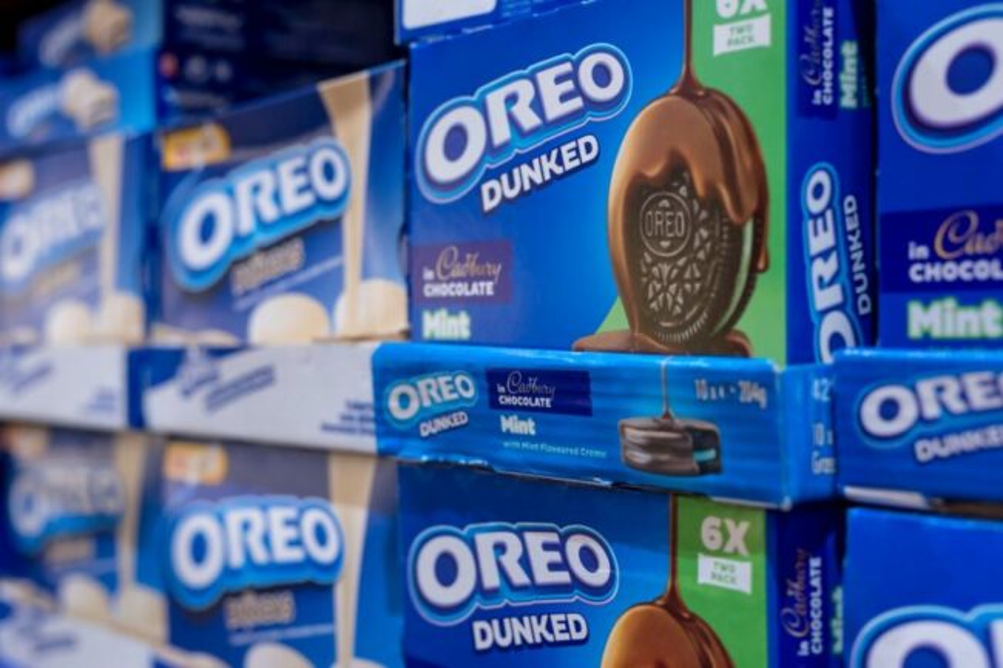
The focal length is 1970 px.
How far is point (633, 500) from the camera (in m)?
0.787
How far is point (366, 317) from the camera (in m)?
0.915
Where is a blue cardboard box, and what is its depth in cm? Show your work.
Location: (611, 418)
Edges: (377, 397), (830, 440)
Size in the image = √((830 - 377)² + (440 - 397)²) = 455 px
Actual size ≈ 18.0 cm
Distance from the camera = focal length × actual size / size in the image = 1970 × 18.0 / 455 = 77.9 cm
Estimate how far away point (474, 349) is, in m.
0.836
